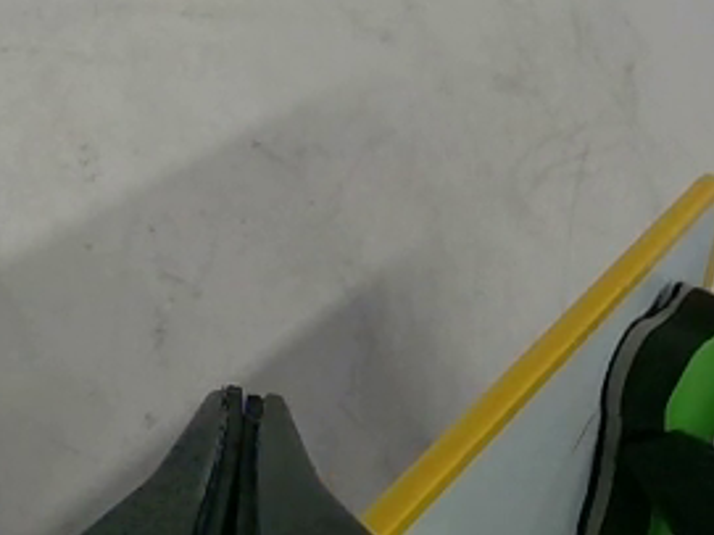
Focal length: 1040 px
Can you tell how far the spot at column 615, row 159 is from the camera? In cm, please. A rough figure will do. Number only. 53
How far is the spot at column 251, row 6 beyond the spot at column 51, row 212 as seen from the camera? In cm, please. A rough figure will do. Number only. 7
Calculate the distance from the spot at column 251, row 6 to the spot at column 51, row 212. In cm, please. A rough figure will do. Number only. 12
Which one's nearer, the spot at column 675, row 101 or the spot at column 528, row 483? spot at column 528, row 483
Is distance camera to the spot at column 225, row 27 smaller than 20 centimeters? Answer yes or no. No.
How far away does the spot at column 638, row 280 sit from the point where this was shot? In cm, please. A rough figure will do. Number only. 23
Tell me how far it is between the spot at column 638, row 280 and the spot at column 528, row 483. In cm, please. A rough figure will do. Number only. 5
